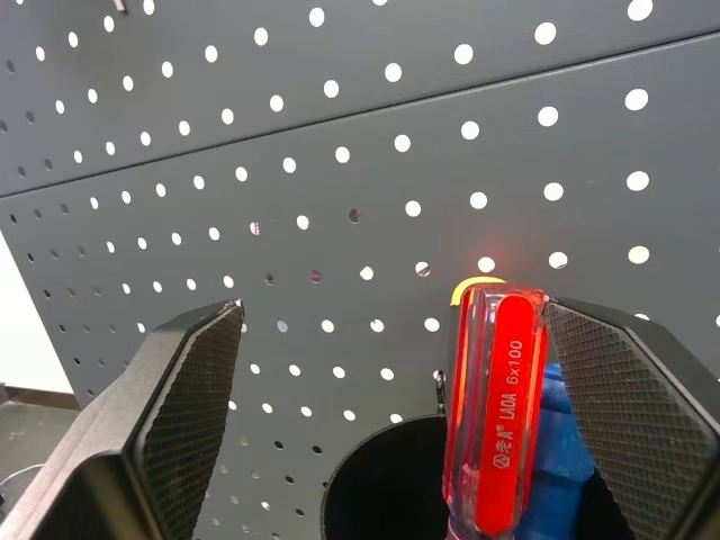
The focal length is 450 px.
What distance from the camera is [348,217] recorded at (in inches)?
7.20

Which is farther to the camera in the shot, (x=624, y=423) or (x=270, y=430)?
(x=270, y=430)

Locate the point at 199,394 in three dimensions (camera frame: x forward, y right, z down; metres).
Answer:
(0.076, -0.027, 0.021)

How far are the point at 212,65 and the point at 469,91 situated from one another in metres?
0.109

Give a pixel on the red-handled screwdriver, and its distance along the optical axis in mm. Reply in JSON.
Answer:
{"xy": [494, 415], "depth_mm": 123}

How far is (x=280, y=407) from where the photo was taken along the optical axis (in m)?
0.227

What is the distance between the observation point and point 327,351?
20.6 centimetres

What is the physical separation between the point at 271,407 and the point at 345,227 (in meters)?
0.107

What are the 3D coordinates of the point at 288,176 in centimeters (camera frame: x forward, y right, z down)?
(18.7, -3.0, -4.1)

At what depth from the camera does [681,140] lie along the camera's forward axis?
130mm

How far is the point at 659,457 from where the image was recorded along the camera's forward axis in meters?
0.065

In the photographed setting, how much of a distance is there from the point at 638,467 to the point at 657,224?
0.098 metres

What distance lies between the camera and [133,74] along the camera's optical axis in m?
0.202

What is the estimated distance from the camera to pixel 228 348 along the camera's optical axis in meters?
0.092

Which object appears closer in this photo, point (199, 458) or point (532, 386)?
point (199, 458)

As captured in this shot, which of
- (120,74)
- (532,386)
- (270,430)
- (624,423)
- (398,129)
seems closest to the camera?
(624,423)

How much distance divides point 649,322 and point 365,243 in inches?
4.67

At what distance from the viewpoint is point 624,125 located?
5.29 inches
